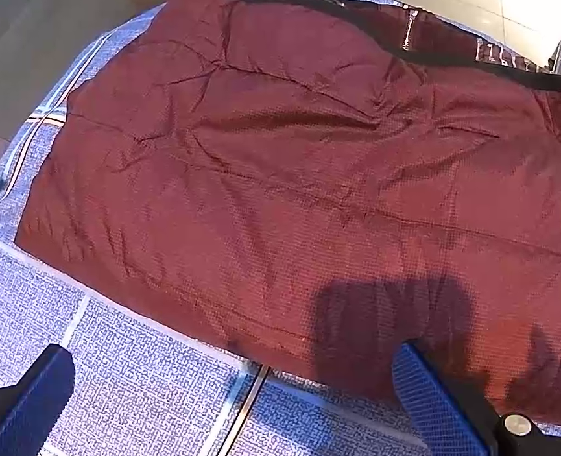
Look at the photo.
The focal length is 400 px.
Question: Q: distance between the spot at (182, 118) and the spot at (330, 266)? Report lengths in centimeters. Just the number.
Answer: 15.3

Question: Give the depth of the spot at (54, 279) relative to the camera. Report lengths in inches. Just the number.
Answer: 12.8

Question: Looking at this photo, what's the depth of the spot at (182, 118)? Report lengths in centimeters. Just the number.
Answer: 28.3

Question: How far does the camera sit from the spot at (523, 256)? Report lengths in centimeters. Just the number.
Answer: 22.0

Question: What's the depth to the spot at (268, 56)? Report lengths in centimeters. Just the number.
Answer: 28.4

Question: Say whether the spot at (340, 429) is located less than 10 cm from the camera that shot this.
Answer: Nope.

